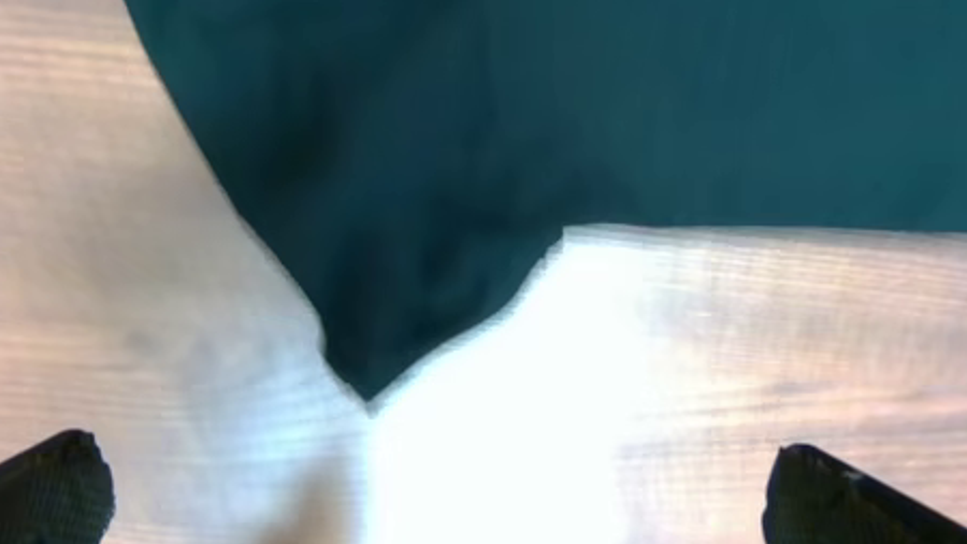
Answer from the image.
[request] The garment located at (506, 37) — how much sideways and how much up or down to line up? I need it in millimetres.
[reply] 33 mm right; 2 mm up
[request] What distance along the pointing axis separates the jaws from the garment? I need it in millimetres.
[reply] 283 mm
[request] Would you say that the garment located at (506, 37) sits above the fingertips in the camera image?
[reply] yes
